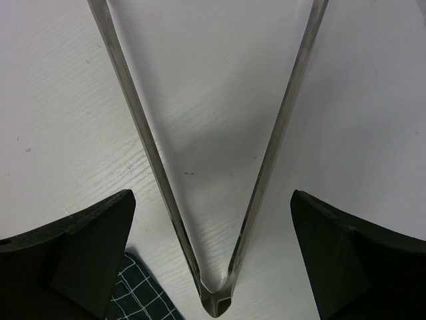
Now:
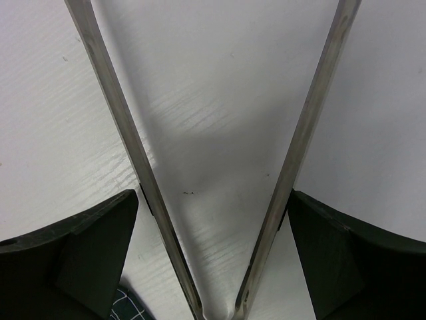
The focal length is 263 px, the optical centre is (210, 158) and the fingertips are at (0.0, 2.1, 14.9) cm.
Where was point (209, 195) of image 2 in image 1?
[207, 177]
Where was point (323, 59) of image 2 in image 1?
[297, 64]
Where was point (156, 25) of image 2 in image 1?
[163, 34]
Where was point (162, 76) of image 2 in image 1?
[167, 76]
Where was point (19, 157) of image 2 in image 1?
[46, 143]
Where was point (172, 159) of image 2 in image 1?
[176, 146]
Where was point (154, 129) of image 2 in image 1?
[161, 120]
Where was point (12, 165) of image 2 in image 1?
[41, 150]
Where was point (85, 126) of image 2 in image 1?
[103, 117]
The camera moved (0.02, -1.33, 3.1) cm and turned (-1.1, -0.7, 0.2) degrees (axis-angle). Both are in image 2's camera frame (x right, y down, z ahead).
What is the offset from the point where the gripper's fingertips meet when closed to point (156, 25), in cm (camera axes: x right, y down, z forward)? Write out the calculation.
Same point in image 1: (163, 34)
Lens distortion: small
Corrected for the turn = (163, 34) rotated by (1.1, 0.7, -0.2) degrees = (165, 28)
Parallax in x = 165 - 156 = 9 px, too small to triangulate
Estimated depth ~ 14.0 cm
Right of the camera = (x - centre x) * depth / focal length = (156 - 210) * 14.0 / 263 = -2.9 cm
Down from the camera = (y - centre y) * depth / focal length = (25 - 158) * 14.0 / 263 = -7.1 cm
Offset = (right, down, depth) - fingertips = (-2.9, -7.1, 14.0) - (0.0, 2.1, 14.9) = (-2.9, -9.2, -0.9) cm
Between the fingers? no
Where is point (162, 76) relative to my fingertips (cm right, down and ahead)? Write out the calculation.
Same point in image 1: (167, 76)
Lens distortion: small
Corrected for the turn = (167, 76) rotated by (1.1, 0.7, -0.2) degrees = (170, 71)
Parallax in x = 170 - 162 = 8 px, too small to triangulate
Estimated depth ~ 14.4 cm
Right of the camera = (x - centre x) * depth / focal length = (162 - 210) * 14.4 / 263 = -2.6 cm
Down from the camera = (y - centre y) * depth / focal length = (76 - 158) * 14.4 / 263 = -4.5 cm
Offset = (right, down, depth) - fingertips = (-2.6, -4.5, 14.4) - (0.0, 2.1, 14.9) = (-2.6, -6.6, -0.5) cm
Between the fingers? no
